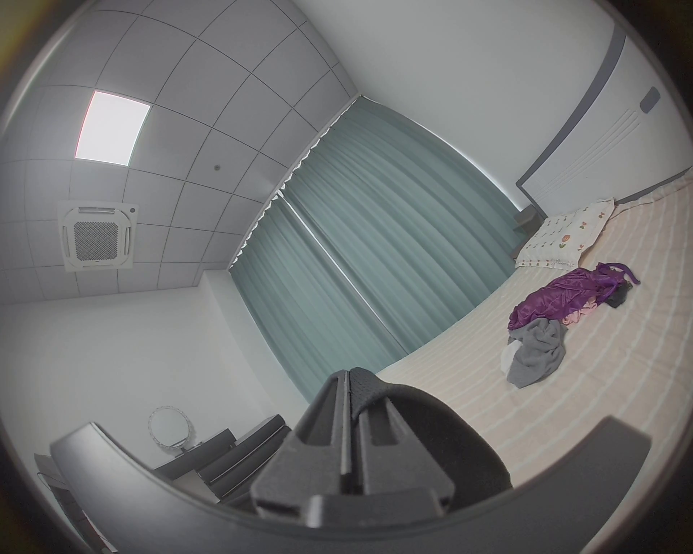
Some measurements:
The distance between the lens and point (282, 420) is 6 feet.
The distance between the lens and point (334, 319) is 7 feet.
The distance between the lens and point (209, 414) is 5 feet.
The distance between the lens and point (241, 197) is 7 feet.
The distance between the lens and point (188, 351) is 6 feet.
